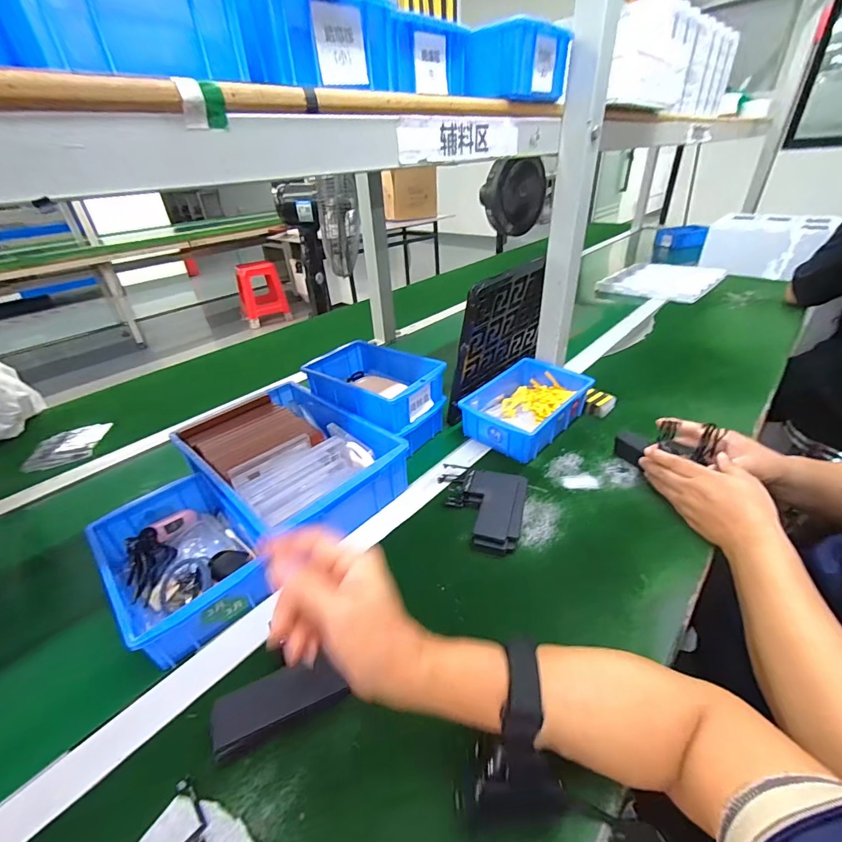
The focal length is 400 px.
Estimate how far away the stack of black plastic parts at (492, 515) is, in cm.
52.0
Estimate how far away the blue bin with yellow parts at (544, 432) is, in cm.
66.8
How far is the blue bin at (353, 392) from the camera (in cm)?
65.4
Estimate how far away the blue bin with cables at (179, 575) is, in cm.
44.6
